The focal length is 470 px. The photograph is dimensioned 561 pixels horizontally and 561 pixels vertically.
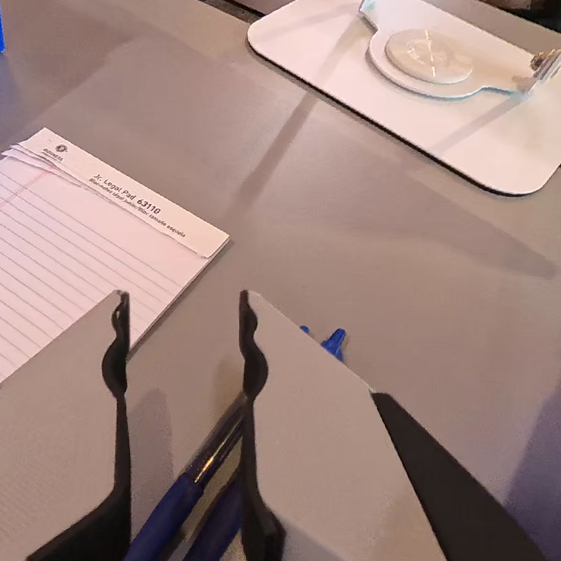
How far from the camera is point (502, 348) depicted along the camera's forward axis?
0.834 feet

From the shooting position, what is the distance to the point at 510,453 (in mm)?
219

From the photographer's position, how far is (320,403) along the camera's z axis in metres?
0.092

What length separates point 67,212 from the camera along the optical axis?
0.235m

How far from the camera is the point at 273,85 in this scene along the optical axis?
0.345 meters

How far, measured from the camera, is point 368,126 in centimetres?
34.1

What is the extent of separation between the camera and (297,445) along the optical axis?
3.17 inches

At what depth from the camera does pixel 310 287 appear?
24.7 cm

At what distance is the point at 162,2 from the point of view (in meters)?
0.380
